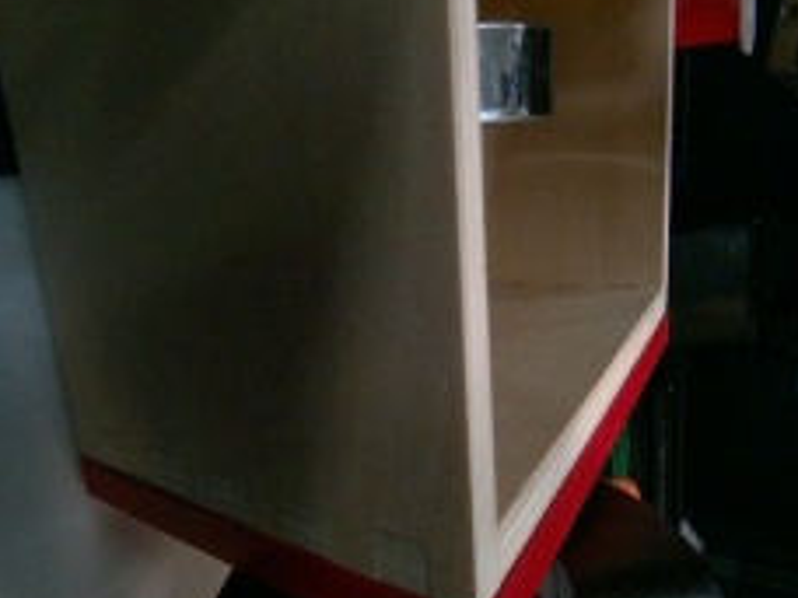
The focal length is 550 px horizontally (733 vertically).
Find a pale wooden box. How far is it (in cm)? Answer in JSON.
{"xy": [323, 309], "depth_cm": 6.2}
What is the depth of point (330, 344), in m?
0.06
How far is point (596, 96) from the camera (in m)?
0.12
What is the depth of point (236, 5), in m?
0.06
